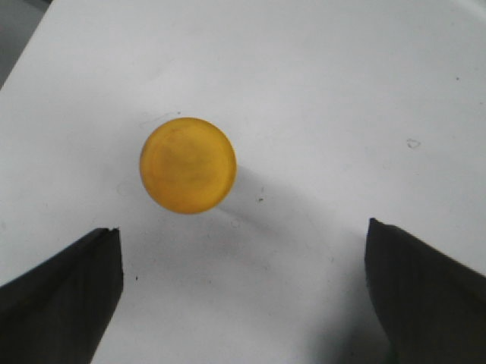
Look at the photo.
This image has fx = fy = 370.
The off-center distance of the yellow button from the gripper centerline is 21 mm to the left.
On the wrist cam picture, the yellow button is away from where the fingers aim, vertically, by 23 mm up.
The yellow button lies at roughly 147 mm from the camera.
